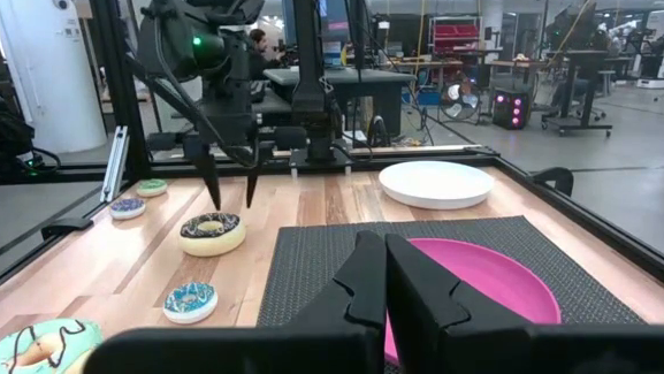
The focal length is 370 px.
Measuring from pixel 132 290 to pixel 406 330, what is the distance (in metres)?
0.41

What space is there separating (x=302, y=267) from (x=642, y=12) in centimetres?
465.4

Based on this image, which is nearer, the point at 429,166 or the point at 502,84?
the point at 429,166

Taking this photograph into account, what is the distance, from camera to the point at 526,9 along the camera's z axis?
3.53 meters

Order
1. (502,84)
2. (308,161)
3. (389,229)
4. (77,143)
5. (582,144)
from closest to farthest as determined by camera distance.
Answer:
(389,229), (308,161), (77,143), (582,144), (502,84)

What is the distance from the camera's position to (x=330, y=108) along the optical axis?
0.72 meters

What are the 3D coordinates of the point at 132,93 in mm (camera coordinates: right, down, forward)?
(-369, -173, 709)

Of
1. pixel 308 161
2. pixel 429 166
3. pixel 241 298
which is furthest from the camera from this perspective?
pixel 308 161

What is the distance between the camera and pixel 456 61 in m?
3.55

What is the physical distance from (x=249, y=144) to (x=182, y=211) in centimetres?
22.0

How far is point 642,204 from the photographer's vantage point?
7.605 feet

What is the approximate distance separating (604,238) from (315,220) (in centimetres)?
38.4

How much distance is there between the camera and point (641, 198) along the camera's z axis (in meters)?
2.39

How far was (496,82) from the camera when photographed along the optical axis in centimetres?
377.6

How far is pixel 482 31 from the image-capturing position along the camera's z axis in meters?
3.59

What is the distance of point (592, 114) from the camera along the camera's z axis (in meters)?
3.93

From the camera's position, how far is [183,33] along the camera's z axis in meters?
0.36

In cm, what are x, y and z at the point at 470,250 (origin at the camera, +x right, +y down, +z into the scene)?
(15.5, 7.1, 41.4)

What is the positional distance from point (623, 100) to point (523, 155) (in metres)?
1.80

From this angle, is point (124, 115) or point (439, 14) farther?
point (439, 14)

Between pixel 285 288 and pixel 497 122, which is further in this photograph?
pixel 497 122

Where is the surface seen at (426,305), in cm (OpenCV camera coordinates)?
(1.7, 2.1, 6.6)

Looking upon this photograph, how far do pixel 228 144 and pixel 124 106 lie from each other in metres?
0.40
